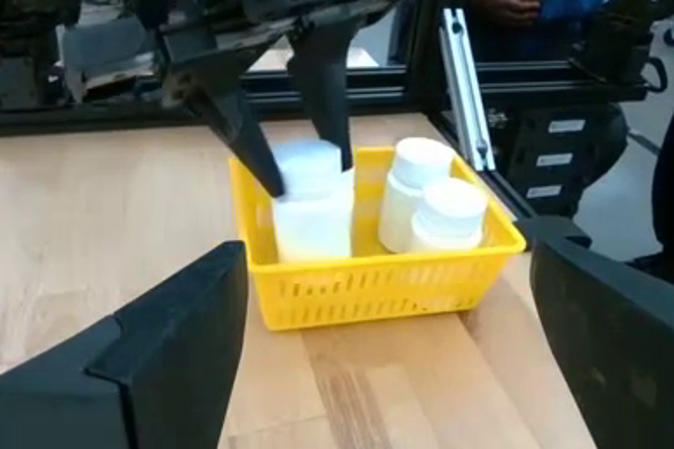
The pill bottle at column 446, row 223 vs. the cap at column 424, row 157: which is closer to the gripper fingertips? pill bottle
If someone slid the basket at column 382, row 284 over to the cap at column 424, row 157, would it travel up or down in the frame? up
Would the gripper's fingertips be short of the basket at column 382, row 284 after a 0.08 m push forward? (Y/N) Y
